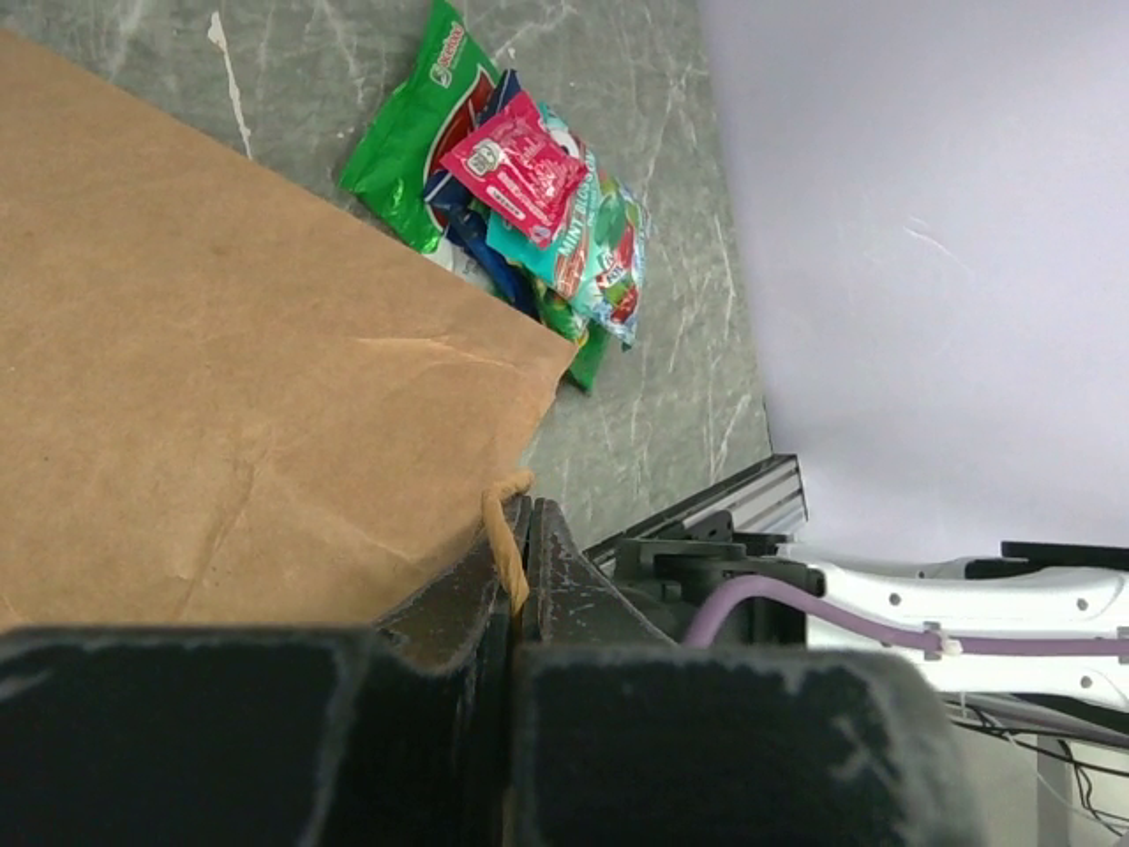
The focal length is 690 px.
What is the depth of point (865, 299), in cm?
82.2
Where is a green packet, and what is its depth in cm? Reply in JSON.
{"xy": [426, 119], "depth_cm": 49.4}
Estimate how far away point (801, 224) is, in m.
0.855
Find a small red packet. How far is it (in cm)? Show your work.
Pixel: (512, 163)
Edge pixels: (481, 127), (567, 213)
Apparent span = sqrt((567 - 481)**2 + (213 - 127)**2) = 122 px
Real span ~ 8.3 cm
Distance = focal length * real span / apparent span = 690 * 8.3 / 122 = 46.9 cm
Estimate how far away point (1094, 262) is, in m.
0.665
